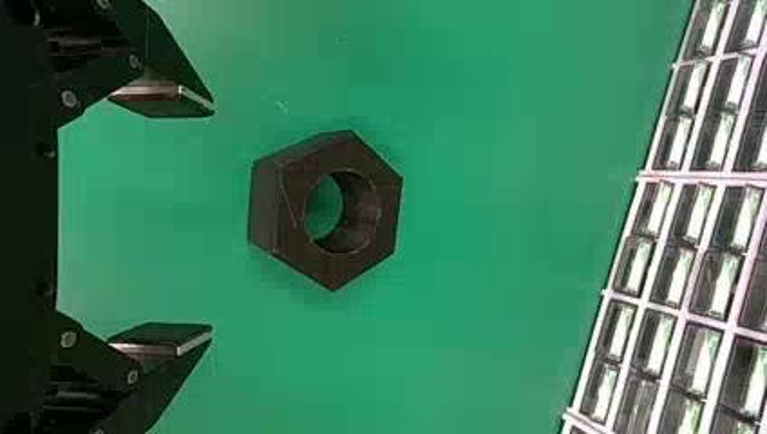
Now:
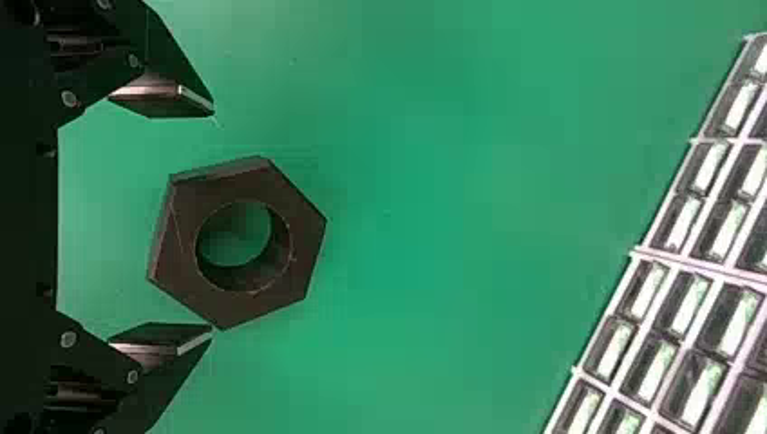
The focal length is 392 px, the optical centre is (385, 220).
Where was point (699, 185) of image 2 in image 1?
[687, 105]
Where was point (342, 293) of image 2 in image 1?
[410, 250]
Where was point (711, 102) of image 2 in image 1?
[685, 26]
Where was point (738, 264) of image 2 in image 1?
[736, 168]
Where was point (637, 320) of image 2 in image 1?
[654, 236]
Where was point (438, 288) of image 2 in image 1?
[486, 233]
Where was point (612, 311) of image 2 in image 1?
[629, 233]
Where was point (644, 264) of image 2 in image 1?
[651, 186]
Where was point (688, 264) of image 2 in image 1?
[690, 177]
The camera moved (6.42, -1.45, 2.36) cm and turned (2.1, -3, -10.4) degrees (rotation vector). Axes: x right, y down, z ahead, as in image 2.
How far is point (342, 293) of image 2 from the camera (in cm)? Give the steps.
Match in image 1: (410, 250)
Lens distortion: small
Corrected for the turn = (410, 250) rotated by (-2.1, 3, 10.4) degrees = (424, 271)
Shift in x = 424 - 342 = 82 px
Pixels from centre = 424 - 385 = 39 px
Depth = (focal length * move right - pixels from centre * move ahead) / shift = (392 * 6.42 - 39 * 2.36) / 82 = (2516.64 - 92.04) / 82 = 2424.6 / 82 = 29.6 cm
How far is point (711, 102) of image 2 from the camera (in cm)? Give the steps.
Match in image 1: (685, 26)
Lens distortion: small
Corrected for the turn = (685, 26) rotated by (-2.1, 3, 10.4) degrees = (744, 96)
Shift in x = 744 - 711 = 33 px
Pixels from centre = 744 - 385 = 359 px
Depth = (focal length * move right - pixels from centre * move ahead) / shift = (392 * 6.42 - 359 * 2.36) / 33 = (2516.64 - 847.24) / 33 = 1669.4 / 33 = 50.6 cm
